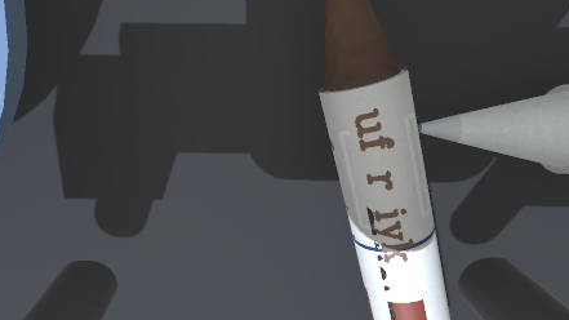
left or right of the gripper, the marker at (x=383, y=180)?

The marker at (x=383, y=180)? right.

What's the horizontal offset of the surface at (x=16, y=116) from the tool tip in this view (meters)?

Something like 0.064 meters to the left.

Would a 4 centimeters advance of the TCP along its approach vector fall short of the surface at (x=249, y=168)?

no

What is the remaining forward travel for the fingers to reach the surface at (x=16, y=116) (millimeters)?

16 millimeters or so.

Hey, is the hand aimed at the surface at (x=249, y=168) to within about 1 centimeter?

no

